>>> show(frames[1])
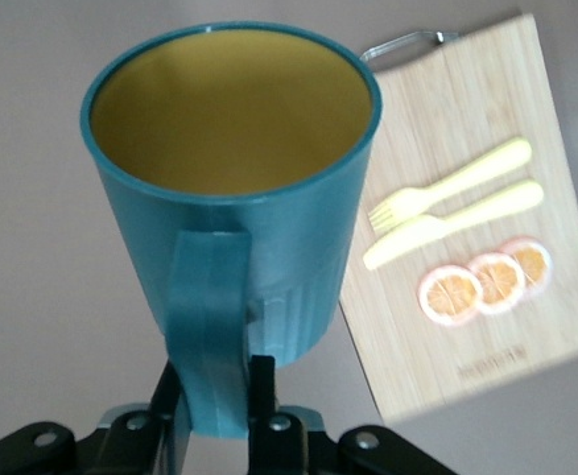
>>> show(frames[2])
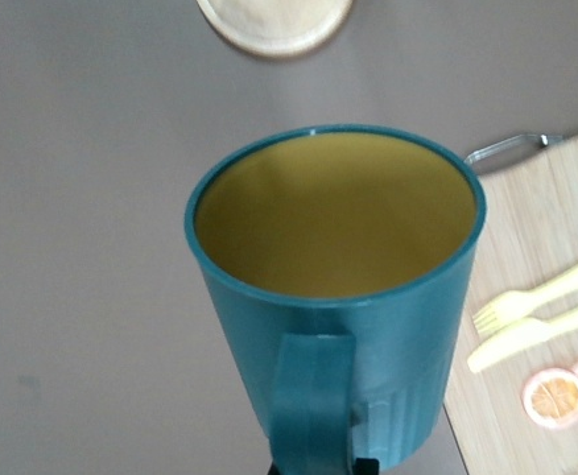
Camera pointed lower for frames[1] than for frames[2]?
yes
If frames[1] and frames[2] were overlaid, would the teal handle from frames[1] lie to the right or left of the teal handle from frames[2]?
left
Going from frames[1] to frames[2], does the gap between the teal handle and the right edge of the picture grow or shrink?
shrink
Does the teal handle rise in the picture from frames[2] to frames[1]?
yes
